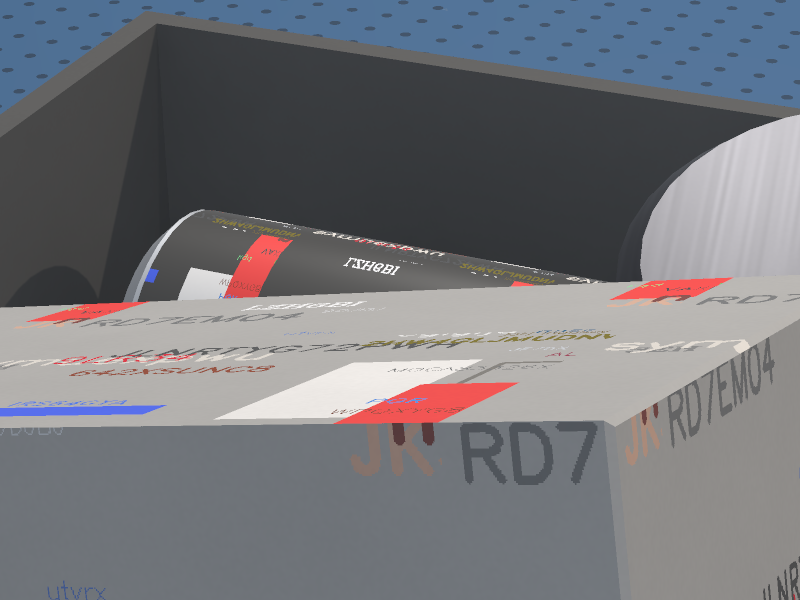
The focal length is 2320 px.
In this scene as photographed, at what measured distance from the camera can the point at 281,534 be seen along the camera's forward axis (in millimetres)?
241

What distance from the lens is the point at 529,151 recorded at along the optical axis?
46.3 cm

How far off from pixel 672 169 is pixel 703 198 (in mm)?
76

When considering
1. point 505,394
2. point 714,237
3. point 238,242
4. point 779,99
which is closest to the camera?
point 505,394

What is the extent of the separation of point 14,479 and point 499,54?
425 mm

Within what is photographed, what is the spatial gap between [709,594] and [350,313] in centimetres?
8.8

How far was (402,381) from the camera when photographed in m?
0.258

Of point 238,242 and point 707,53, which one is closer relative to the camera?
point 238,242

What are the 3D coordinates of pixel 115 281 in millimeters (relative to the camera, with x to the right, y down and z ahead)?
(-60, -4, 488)

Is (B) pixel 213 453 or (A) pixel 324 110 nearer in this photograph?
(B) pixel 213 453

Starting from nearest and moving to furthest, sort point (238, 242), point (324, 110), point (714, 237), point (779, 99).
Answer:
1. point (714, 237)
2. point (238, 242)
3. point (324, 110)
4. point (779, 99)

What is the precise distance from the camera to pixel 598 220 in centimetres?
46.4

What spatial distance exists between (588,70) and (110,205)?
0.211 metres

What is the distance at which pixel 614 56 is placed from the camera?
0.662 metres

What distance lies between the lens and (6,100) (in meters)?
0.640

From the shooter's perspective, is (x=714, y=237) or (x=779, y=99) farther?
(x=779, y=99)

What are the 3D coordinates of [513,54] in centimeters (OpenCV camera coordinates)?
(3.2, -7.0, 66.4)

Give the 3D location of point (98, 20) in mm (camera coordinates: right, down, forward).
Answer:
(-90, -83, 692)

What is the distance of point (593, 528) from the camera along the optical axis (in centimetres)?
22.5

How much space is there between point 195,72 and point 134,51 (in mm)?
15

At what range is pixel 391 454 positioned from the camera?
23.4cm

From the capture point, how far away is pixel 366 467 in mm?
235
